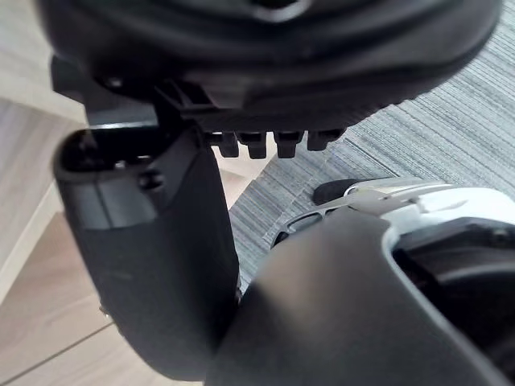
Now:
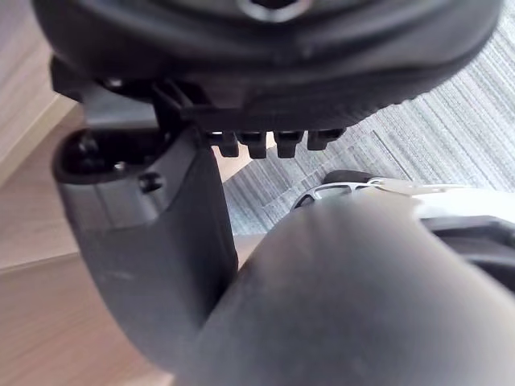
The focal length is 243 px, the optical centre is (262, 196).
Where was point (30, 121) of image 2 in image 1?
[11, 241]
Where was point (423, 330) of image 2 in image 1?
out of view
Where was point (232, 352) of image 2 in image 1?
out of view
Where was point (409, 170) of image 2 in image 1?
[391, 165]
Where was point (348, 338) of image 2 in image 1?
out of view
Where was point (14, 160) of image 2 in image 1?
[5, 280]
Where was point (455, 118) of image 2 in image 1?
[418, 106]
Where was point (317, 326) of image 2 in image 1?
out of view
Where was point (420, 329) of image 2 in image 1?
out of view
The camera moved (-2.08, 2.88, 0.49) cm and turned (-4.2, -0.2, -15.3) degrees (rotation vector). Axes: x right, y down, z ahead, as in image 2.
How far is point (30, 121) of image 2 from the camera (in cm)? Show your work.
Match in image 1: (11, 241)
Lens distortion: small
Corrected for the turn = (11, 241) rotated by (4.2, 0.2, 15.3) degrees = (12, 156)
Parallax in y = 156 − 121 = 35 px
Pixels from centre = 156 − 196 = -40 px
Depth = (focal length × move down − pixels from centre × move ahead) / parallax = (243 × 2.88 − (-40) × 0.49) / 35 = (699.84 − (-19.6)) / 35 = 719.44 / 35 = 20.6 cm
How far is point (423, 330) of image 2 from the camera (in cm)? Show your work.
Match in image 1: out of view, so can't triangulate
Depth by eye ≈ 6.4 cm
